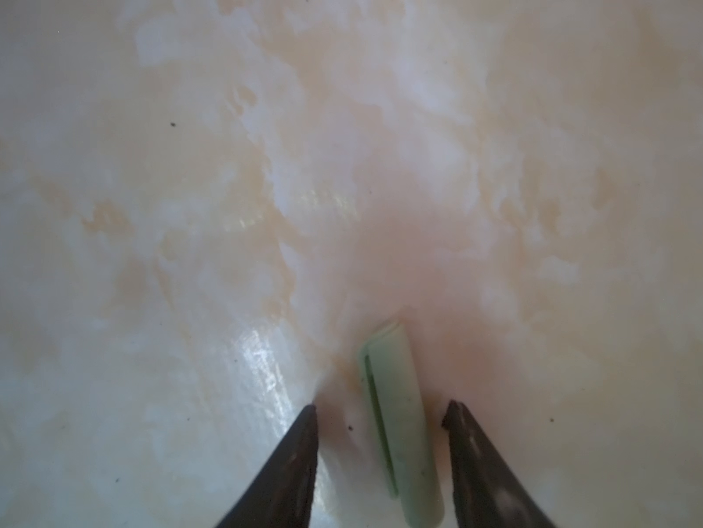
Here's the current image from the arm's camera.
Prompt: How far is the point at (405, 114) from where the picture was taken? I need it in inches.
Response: It's about 3.5 in away.

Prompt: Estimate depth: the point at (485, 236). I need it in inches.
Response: 3.5 in or so.

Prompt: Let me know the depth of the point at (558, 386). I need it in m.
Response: 0.092 m from the camera.

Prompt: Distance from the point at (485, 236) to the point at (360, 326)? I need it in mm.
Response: They're about 49 mm apart.

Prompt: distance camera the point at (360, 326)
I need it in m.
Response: 0.098 m, roughly.

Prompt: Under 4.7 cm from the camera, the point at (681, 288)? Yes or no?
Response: No

